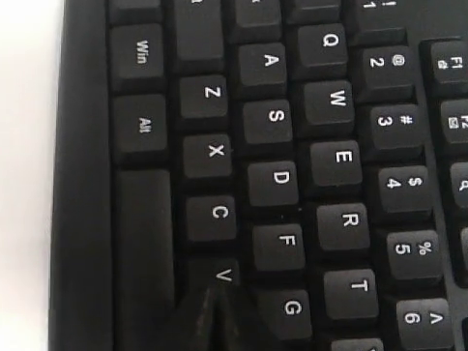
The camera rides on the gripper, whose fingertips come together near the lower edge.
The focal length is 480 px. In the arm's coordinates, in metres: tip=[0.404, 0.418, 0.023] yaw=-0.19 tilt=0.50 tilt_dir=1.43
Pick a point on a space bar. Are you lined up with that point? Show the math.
Space bar: at (143, 261)
Spot straight below the gripper: (216, 340)
Error right in the picture ≈ -0.020 m
Error up in the picture ≈ 0.022 m
Picture right, in the arm's axes = (cos(yaw), sin(yaw)) = (cos(-0.19), sin(-0.19)) = (0.982, -0.189)
Picture up, in the arm's axes = (-sin(yaw), cos(yaw)) = (0.189, 0.982)
Move = error right × picture right + error up × picture up = -0.020 × (0.982, -0.189) + 0.022 × (0.189, 0.982) = (-0.015, 0.025) m
New position = tip + move = (0.404, 0.418) + (-0.015, 0.025) = (0.389, 0.443) m
Length of the move = √((-0.015)² + 0.025²) = 0.029 m
Lined up (within 0.02 m)? 0.029 ≥ 0.02, so no
